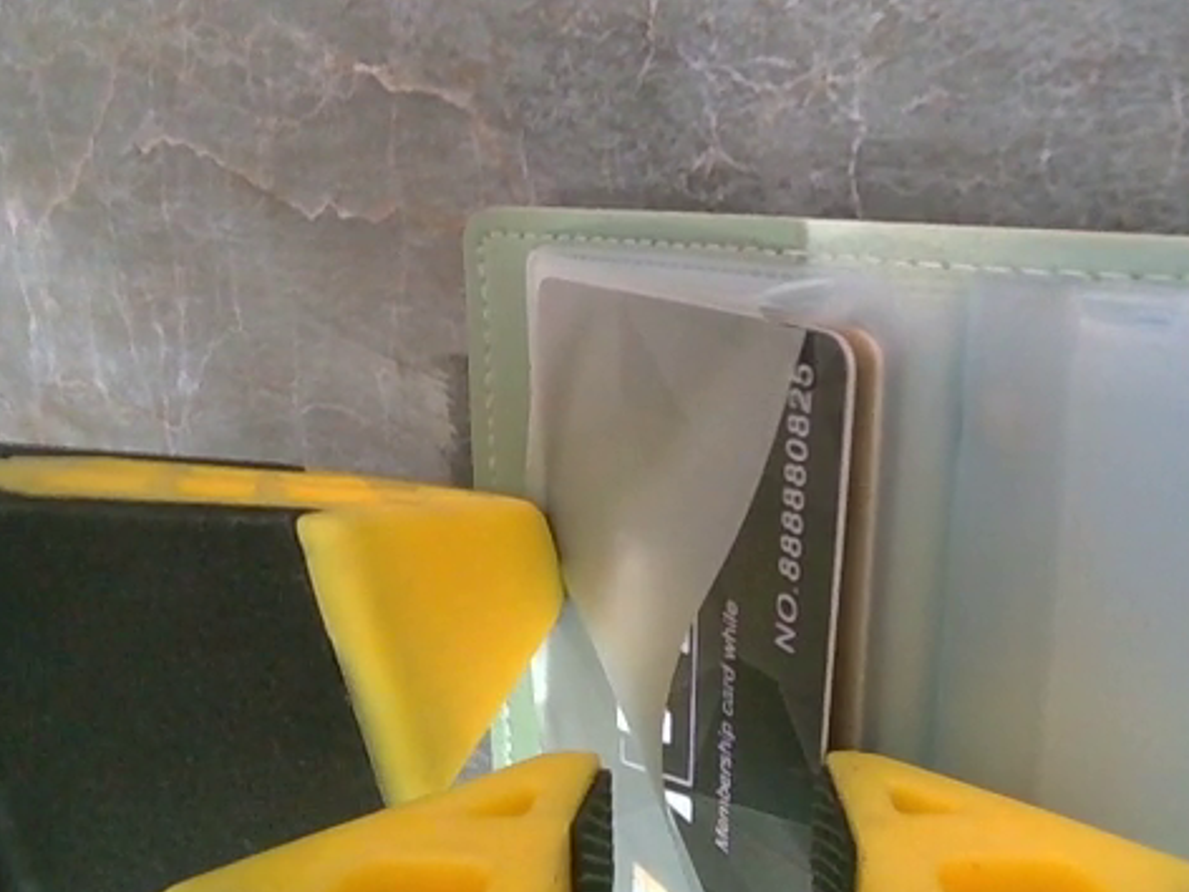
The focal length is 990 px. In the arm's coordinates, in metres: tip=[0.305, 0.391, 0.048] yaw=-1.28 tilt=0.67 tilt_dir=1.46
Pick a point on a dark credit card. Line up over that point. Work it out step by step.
Dark credit card: pixel (762, 507)
Spot straight below the gripper: (783, 735)
Error right in the picture ~ -0.004 m
Error up in the picture ~ 0.024 m
Picture right, in the arm's axes = (cos(yaw), sin(yaw)) = (cos(-1.28), sin(-1.28)) = (0.287, -0.958)
Picture up, in the arm's axes = (-sin(yaw), cos(yaw)) = (0.958, 0.287)
Move = error right * picture right + error up * picture up = -0.004 * (0.287, -0.958) + 0.024 * (0.958, 0.287) = (0.022, 0.011) m
New position = tip + move = (0.305, 0.391) + (0.022, 0.011) = (0.327, 0.402) m
Length of the move = sqrt(0.022**2 + 0.011**2) = 0.025 m
Lined up already (within 0.02 m)? 0.025 >= 0.02, so no
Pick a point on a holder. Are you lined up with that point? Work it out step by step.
Holder: pixel (648, 230)
Spot straight below the gripper: (783, 735)
Error right in the picture ~ -0.028 m
Error up in the picture ~ 0.052 m
Picture right, in the arm's axes = (cos(yaw), sin(yaw)) = (cos(-1.28), sin(-1.28)) = (0.287, -0.958)
Picture up, in the arm's axes = (-sin(yaw), cos(yaw)) = (0.958, 0.287)
Move = error right * picture right + error up * picture up = -0.028 * (0.287, -0.958) + 0.052 * (0.958, 0.287) = (0.042, 0.042) m
New position = tip + move = (0.305, 0.391) + (0.042, 0.042) = (0.347, 0.433) m
Length of the move = sqrt(0.042**2 + 0.042**2) = 0.059 m
Lined up (within 0.02 m)? 0.059 >= 0.02, so no
